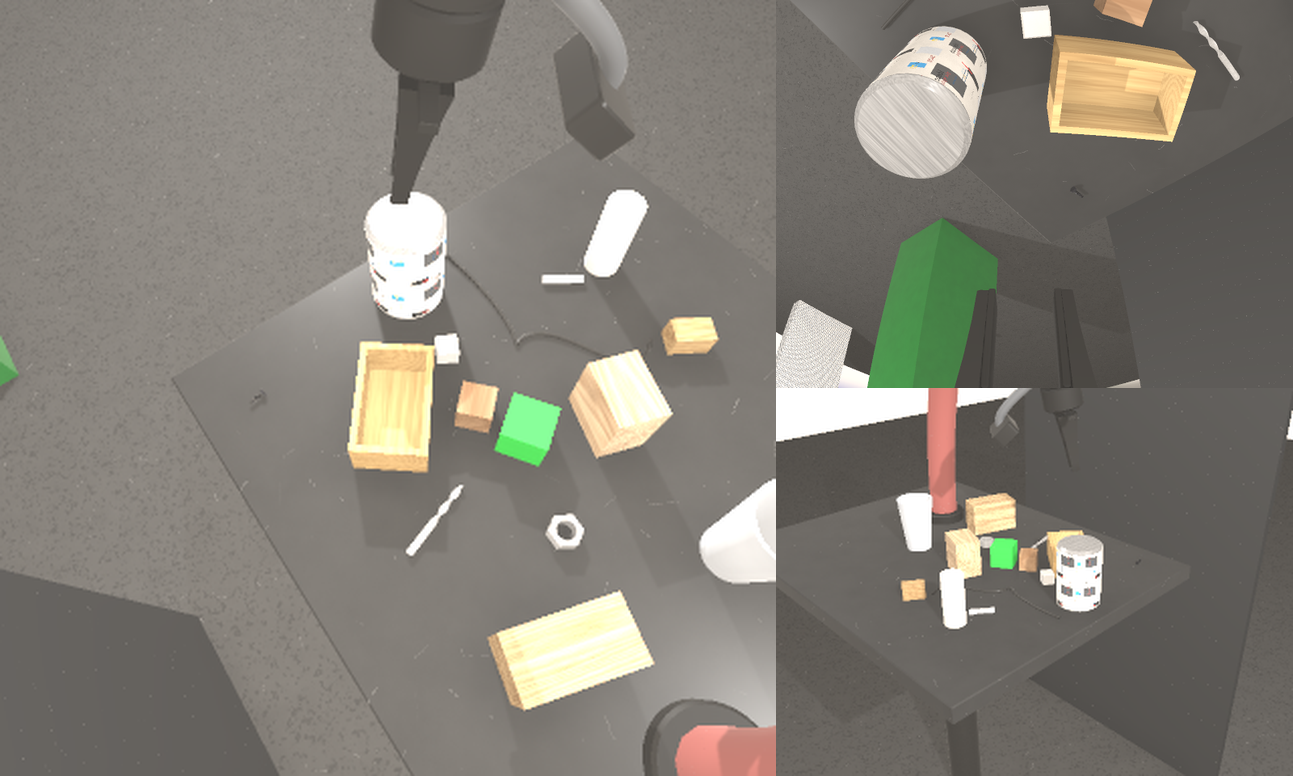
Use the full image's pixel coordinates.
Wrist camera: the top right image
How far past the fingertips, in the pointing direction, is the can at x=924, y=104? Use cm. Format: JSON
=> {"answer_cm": 9.6}
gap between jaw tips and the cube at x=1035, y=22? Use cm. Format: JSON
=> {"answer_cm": 19.6}
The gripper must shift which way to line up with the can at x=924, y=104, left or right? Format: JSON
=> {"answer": "left"}
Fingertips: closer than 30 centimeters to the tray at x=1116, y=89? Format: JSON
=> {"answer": true}
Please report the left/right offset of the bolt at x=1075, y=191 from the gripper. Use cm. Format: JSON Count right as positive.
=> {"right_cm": 5.5}
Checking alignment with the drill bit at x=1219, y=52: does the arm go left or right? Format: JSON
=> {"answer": "right"}
